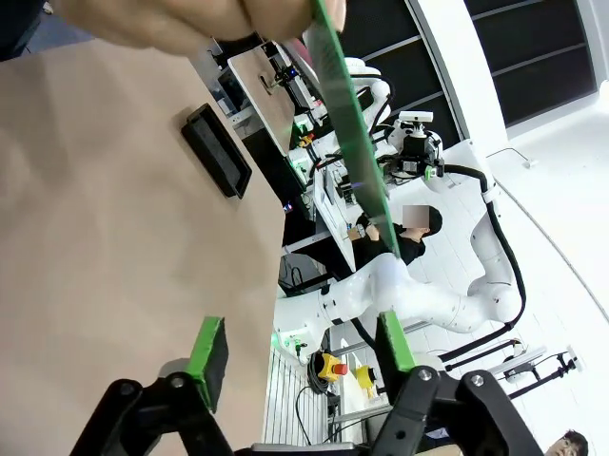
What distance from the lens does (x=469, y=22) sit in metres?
3.619

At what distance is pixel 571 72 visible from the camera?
381.3 centimetres

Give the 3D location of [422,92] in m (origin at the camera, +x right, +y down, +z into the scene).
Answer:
(1.698, -2.028, 4.492)

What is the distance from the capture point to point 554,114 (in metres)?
4.196

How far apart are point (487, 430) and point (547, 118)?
5934mm

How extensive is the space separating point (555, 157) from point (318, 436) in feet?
15.421

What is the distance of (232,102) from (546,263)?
3.214 meters

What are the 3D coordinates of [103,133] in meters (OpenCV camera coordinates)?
(-0.265, -0.132, 0.389)

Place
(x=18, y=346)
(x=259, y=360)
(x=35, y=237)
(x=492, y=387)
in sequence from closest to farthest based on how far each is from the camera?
(x=492, y=387), (x=18, y=346), (x=35, y=237), (x=259, y=360)

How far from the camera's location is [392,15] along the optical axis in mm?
3810

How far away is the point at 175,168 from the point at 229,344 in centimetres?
29.1

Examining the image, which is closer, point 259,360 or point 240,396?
point 240,396

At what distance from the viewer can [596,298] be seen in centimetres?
229.8

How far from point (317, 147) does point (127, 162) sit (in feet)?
5.141

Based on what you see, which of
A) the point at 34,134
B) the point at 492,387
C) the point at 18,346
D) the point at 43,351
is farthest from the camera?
the point at 34,134

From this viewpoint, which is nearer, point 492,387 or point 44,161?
point 492,387

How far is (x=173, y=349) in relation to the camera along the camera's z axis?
371 mm

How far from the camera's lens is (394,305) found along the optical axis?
80.6cm

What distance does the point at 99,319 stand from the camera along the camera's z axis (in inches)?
11.45

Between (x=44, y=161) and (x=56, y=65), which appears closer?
(x=44, y=161)

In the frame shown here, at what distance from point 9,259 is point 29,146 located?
0.127 meters

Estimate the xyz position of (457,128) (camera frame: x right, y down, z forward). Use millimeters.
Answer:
(2344, -1603, 4766)

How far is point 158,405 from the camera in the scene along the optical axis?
0.090 meters
